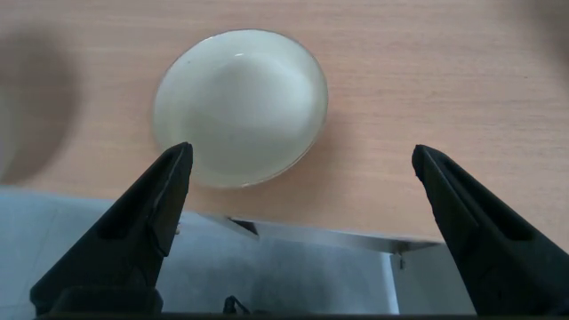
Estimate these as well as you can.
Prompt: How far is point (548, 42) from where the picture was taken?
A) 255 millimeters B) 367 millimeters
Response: A)

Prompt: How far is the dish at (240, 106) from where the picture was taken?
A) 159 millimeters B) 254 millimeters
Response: B)

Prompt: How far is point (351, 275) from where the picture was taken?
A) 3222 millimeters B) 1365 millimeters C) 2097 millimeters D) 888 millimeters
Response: D)

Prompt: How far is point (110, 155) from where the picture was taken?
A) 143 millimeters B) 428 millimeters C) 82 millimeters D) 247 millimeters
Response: D)

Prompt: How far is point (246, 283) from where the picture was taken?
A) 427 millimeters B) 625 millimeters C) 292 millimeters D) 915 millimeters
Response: D)

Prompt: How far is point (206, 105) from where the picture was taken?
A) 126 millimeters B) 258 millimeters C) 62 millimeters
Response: B)

